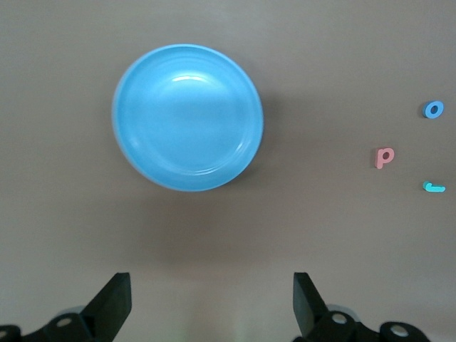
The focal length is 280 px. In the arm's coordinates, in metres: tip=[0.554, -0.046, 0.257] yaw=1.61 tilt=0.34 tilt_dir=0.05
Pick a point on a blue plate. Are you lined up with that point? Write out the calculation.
Blue plate: at (187, 113)
Going straight down, the gripper lands at: (221, 143)
Gap right in the image: about -0.045 m
Gap up in the image: about 0.043 m
Image right, in the arm's axes = (cos(yaw), sin(yaw)) = (cos(1.61), sin(1.61)) = (-0.039, 0.999)
Image up, in the arm's axes = (-sin(yaw), cos(yaw)) = (-0.999, -0.039)
Move = gap right * image right + gap up * image up = -0.045 * (-0.039, 0.999) + 0.043 * (-0.999, -0.039) = (-0.041, -0.047) m
Target = tip + move = (0.554, -0.046) + (-0.041, -0.047) = (0.513, -0.093) m
Distance to move = sqrt((-0.041)^2 + (-0.047)^2) = 0.062 m
Lined up (within 0.02 m)? 0.062 >= 0.02, so no
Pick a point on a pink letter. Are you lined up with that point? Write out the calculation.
Pink letter: at (385, 154)
Going straight down, the gripper lands at: (221, 143)
Gap right in the image: about 0.247 m
Gap up in the image: about -0.027 m
Image right, in the arm's axes = (cos(yaw), sin(yaw)) = (cos(1.61), sin(1.61)) = (-0.039, 0.999)
Image up, in the arm's axes = (-sin(yaw), cos(yaw)) = (-0.999, -0.039)
Move = gap right * image right + gap up * image up = 0.247 * (-0.039, 0.999) + (-0.027) * (-0.999, -0.039) = (0.017, 0.248) m
Target = tip + move = (0.554, -0.046) + (0.017, 0.248) = (0.571, 0.202) m
Distance to move = sqrt(0.017^2 + 0.248^2) = 0.249 m
Lined up (within 0.02 m)? 0.249 >= 0.02, so no
